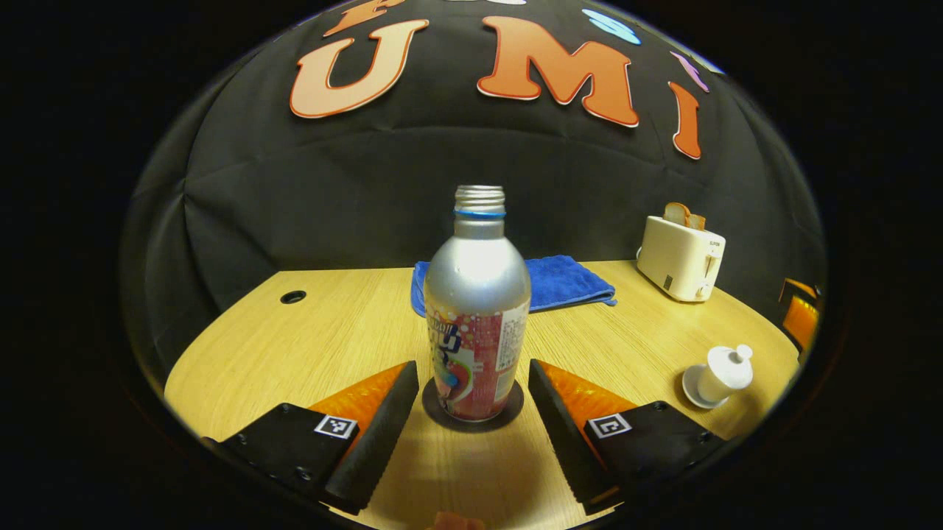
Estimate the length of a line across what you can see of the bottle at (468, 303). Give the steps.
Real span ≈ 4.7 cm
Edges: (425, 303), (529, 303)
Apparent span = 529 - 425 = 104 px
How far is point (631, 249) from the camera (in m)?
0.449
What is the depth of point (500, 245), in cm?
10.0
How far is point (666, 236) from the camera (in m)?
0.311
